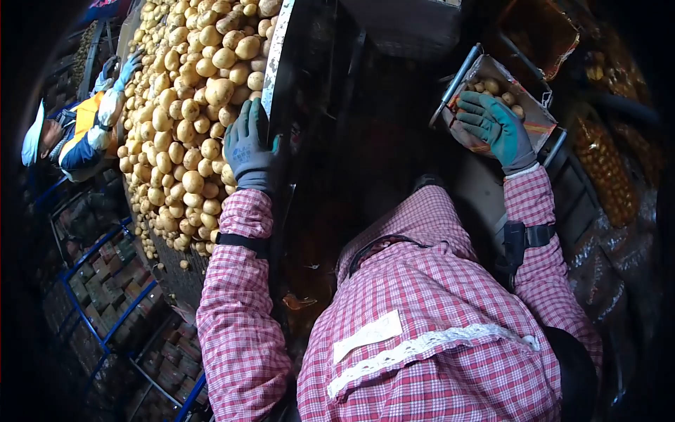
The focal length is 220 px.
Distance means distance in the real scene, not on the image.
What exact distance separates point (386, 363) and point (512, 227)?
0.930 ft

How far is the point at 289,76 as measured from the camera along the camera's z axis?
35.3 cm

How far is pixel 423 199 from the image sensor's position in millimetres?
633

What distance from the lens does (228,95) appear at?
313mm

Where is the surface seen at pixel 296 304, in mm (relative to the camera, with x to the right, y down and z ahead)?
(-245, 430, 1020)

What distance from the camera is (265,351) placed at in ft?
0.664

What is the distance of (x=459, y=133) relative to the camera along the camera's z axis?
535 mm

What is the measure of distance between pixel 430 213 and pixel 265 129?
472 mm

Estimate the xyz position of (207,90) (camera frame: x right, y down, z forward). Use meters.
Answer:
(-0.265, -0.250, 0.302)

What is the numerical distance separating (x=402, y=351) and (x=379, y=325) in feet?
0.120

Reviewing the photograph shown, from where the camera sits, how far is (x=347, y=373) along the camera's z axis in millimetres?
130

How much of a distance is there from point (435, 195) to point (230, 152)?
0.561 metres

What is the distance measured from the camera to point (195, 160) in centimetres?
40.2

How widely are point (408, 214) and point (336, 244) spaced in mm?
546

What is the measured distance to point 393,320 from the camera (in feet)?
0.501

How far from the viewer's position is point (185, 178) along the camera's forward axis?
396 mm

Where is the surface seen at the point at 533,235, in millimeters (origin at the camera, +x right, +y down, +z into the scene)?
(303, 26, 250)
